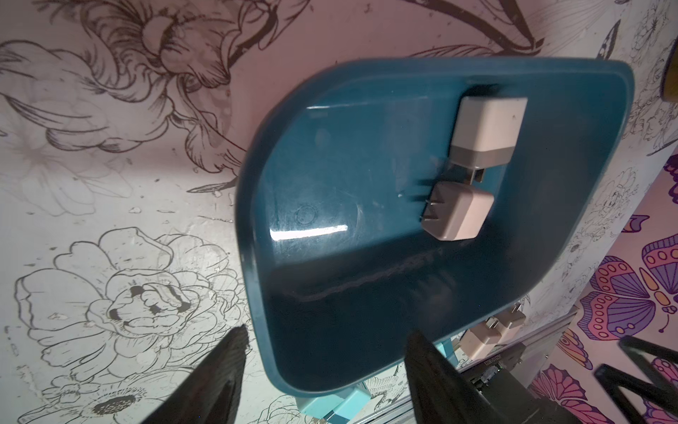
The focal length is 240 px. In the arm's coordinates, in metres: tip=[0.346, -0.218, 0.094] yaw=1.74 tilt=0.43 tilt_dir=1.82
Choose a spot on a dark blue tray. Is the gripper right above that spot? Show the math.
Dark blue tray: at (351, 278)
Spot straight below the gripper: (280, 241)
Offset right in the image ≈ 0.053 m
Offset up in the image ≈ -0.042 m
Image right, in the arm's axes = (cos(yaw), sin(yaw)) = (cos(1.74), sin(1.74)) = (-0.168, 0.986)
Image up, in the arm's axes = (-sin(yaw), cos(yaw)) = (-0.986, -0.168)
Move = offset right * image right + offset up * image up = 0.053 * (-0.168, 0.986) + (-0.042) * (-0.986, -0.168) = (0.033, 0.059) m
Goal = tip + move = (0.346, -0.218) + (0.033, 0.059) = (0.379, -0.159) m
Distance to move = sqrt(0.033^2 + 0.059^2) = 0.068 m
Lined up (within 0.02 m)? 0.068 >= 0.02, so no
